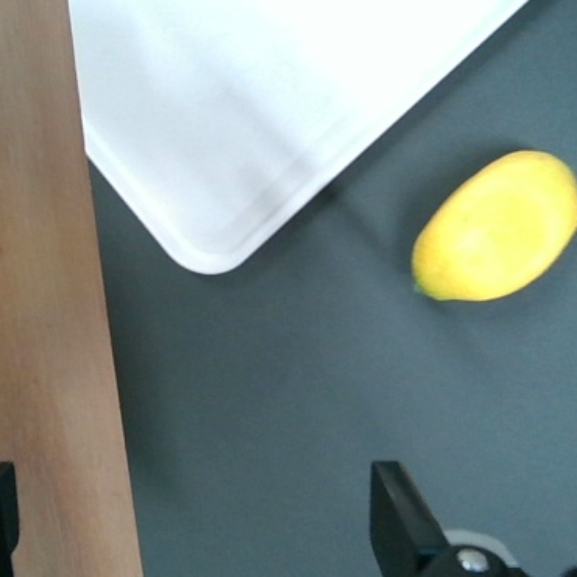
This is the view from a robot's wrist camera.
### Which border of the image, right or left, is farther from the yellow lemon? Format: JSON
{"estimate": "left"}

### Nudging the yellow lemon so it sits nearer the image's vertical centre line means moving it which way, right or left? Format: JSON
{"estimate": "left"}

